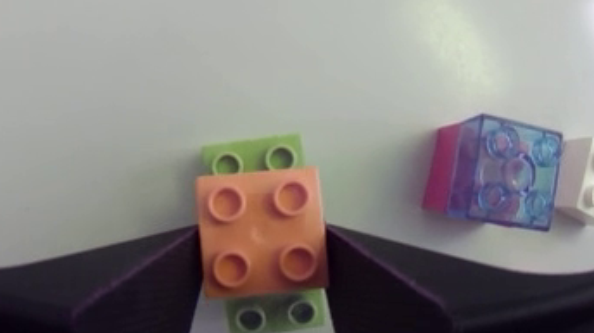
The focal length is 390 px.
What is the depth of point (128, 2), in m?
0.144
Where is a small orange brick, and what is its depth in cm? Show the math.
Pixel: (265, 228)
Edges: (200, 238), (324, 228)
Apparent span = √((324 - 200)² + (238 - 228)²) = 124 px
True span ≈ 3.2 cm
Distance = focal length × true span / apparent span = 390 × 3.2 / 124 = 10.1 cm
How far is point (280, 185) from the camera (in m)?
0.098
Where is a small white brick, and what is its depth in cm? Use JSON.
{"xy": [593, 182], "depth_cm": 11.6}
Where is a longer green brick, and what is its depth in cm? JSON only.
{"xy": [259, 159], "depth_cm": 11.7}
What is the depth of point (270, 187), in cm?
10.0
